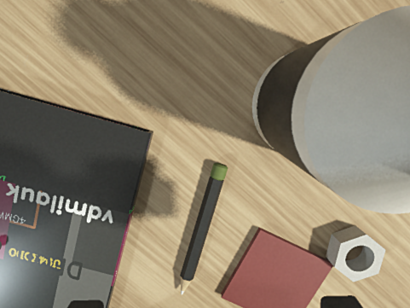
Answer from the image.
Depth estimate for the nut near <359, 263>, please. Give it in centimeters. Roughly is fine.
20 cm.
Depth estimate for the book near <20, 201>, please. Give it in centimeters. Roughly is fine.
18 cm.
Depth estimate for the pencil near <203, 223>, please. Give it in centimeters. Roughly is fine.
19 cm.
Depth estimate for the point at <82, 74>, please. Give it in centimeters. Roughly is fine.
18 cm.
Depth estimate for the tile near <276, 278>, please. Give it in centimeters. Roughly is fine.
20 cm.
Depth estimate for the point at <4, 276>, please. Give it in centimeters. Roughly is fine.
19 cm.
